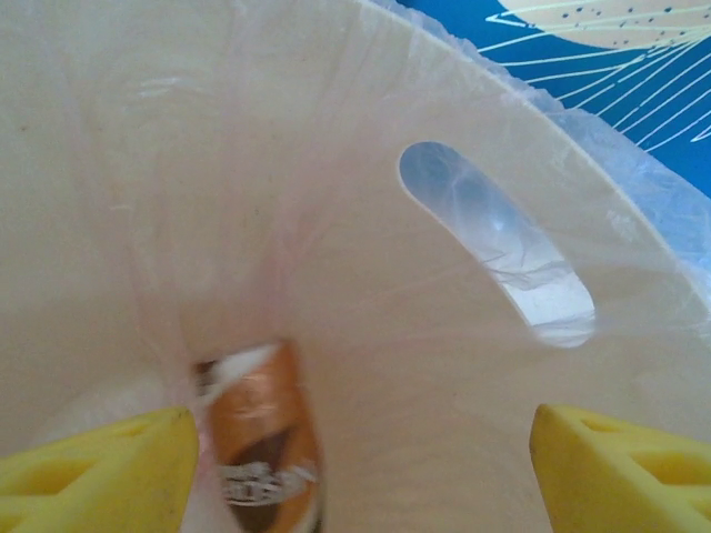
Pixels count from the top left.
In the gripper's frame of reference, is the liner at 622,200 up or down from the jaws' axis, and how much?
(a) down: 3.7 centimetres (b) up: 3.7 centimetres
(b)
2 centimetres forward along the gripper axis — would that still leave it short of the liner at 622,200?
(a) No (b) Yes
(b)
